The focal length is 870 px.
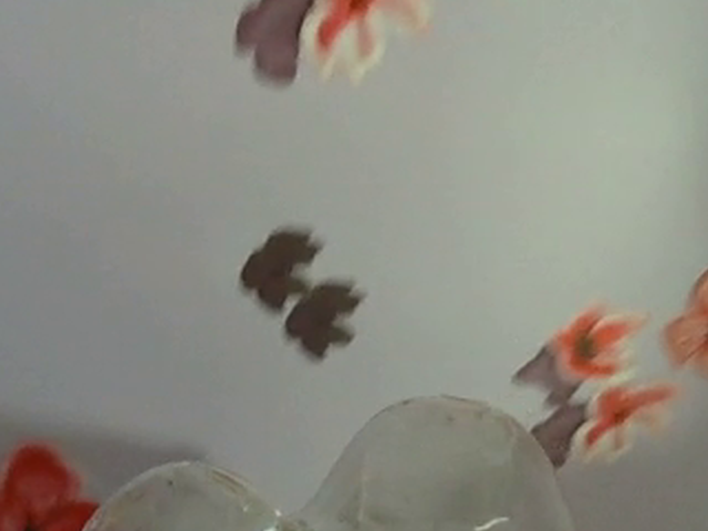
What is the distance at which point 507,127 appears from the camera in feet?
1.197

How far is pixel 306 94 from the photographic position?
1.160ft

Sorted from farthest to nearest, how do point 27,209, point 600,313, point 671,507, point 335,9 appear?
point 671,507 > point 600,313 > point 27,209 > point 335,9

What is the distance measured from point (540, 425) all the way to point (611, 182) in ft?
0.427

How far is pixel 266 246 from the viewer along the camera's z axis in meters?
0.381

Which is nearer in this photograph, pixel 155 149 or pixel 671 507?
pixel 155 149

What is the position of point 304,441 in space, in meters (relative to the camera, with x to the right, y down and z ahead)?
(-0.024, 0.087, 0.427)

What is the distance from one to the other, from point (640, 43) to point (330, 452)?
0.237 meters

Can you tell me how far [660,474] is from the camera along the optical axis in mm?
451

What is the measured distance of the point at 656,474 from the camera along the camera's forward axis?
0.451 m

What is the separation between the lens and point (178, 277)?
38.5 cm

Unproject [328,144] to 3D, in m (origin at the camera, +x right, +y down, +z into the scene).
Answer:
(-0.010, -0.049, 0.363)

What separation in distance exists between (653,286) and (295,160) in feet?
0.580

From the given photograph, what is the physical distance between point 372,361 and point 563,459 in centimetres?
11.8

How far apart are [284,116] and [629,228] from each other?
0.528ft

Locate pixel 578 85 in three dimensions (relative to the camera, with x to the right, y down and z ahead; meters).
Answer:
(0.092, -0.074, 0.359)

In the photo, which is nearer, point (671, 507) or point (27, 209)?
point (27, 209)

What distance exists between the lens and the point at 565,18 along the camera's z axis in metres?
0.347

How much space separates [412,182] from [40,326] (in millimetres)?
177

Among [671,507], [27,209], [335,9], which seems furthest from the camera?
[671,507]

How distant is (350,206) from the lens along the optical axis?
1.234 ft

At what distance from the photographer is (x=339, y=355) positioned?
16.02 inches
